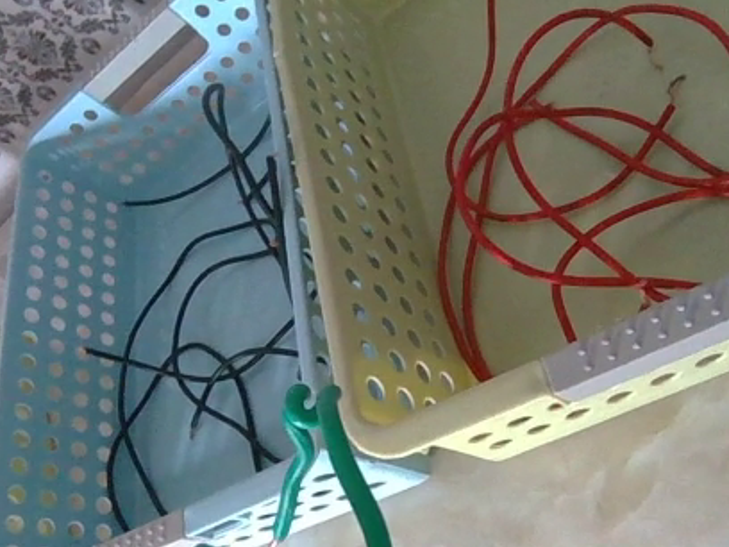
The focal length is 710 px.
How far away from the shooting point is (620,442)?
9.41 inches

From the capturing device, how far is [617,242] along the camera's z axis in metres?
0.267

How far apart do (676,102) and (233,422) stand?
0.245 meters

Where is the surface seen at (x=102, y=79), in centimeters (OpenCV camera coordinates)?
(-15.3, -11.3, 42.5)

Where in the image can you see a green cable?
[363,492]

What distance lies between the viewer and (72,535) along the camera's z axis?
13.79 inches

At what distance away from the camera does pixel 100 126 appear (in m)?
0.450

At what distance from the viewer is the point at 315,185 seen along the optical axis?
265mm

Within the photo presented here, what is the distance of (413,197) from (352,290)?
0.321 feet

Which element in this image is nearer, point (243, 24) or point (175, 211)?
point (243, 24)

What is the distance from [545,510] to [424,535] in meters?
0.053

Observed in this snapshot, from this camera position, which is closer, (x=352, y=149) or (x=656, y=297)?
(x=656, y=297)

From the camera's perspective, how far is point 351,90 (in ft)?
1.109

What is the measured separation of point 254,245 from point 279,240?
0.038 metres

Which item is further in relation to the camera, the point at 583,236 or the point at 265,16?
the point at 265,16

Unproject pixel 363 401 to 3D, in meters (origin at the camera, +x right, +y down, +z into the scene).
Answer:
(0.000, 0.039, 0.214)

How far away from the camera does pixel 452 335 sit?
0.292m

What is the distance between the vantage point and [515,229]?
0.976 ft
